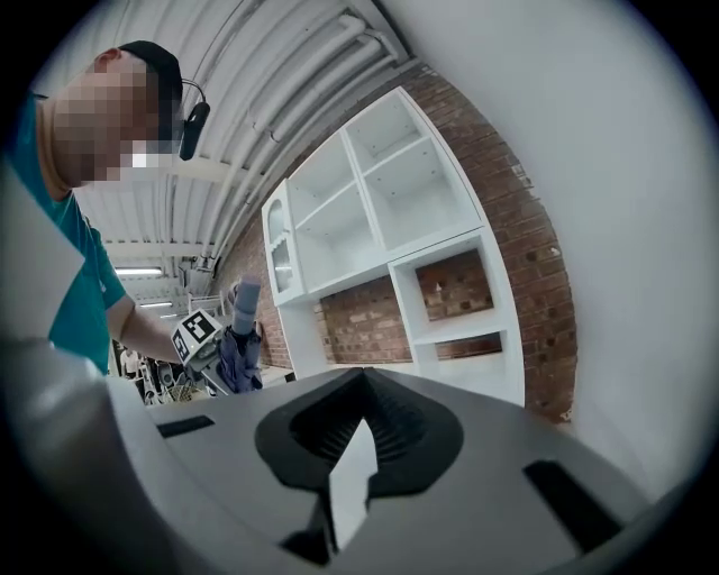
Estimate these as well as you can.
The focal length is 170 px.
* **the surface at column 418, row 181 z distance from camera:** 24 inches.
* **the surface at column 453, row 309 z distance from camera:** 27 inches.
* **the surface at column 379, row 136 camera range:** 25 inches.
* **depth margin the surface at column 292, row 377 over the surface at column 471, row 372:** 32 inches.
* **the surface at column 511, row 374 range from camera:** 14 inches.
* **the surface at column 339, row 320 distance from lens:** 41 inches.
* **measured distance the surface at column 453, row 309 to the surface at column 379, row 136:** 34 inches.
